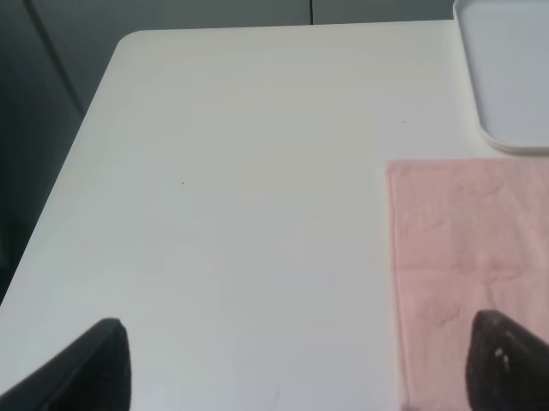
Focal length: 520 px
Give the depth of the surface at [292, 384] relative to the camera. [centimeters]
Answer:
32.6 centimeters
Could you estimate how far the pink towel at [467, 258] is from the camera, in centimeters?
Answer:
37.4 centimeters
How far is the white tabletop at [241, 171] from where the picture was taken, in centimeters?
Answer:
44.5 centimeters
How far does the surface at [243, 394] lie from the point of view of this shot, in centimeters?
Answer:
32.4 centimeters
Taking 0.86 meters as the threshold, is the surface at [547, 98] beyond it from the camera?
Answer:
No
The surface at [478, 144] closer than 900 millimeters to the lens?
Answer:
Yes
